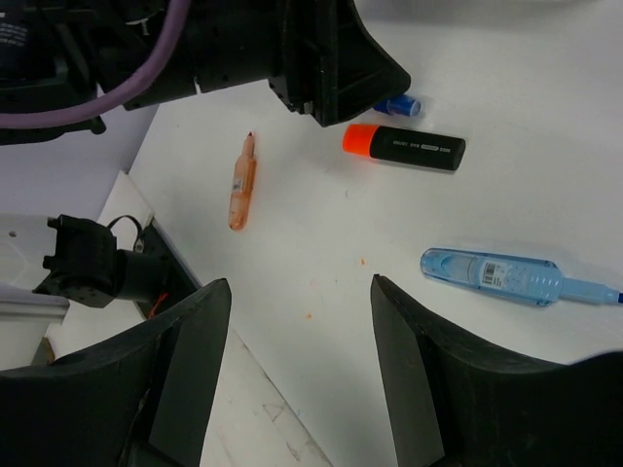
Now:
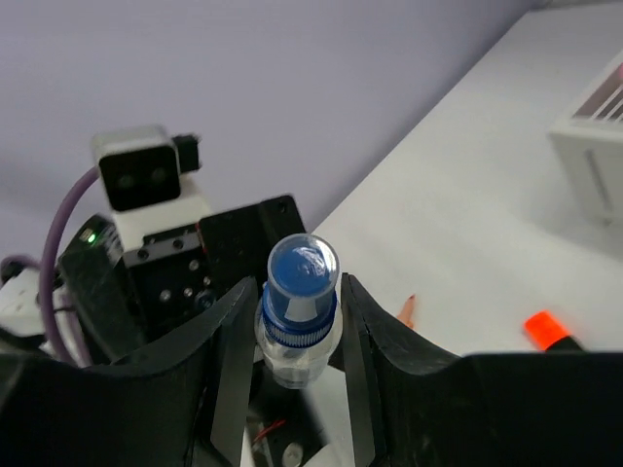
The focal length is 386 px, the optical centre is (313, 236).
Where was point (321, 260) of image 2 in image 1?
moved
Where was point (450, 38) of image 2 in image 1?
out of view
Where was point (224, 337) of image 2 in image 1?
on the gripper
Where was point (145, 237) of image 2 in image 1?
moved
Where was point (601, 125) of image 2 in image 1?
out of view
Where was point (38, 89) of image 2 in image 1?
out of view
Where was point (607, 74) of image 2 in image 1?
out of view
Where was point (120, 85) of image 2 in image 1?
out of view
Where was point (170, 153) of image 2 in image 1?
moved
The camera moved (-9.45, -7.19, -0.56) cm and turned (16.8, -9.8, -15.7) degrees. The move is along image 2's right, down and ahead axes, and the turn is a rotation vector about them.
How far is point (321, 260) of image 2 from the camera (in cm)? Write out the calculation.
Same point in image 1: it moved, so can't triangulate
Estimated depth: about 11.9 cm
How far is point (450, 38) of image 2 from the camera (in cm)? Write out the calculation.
Same point in image 1: out of view, so can't triangulate
Estimated depth: about 69.6 cm
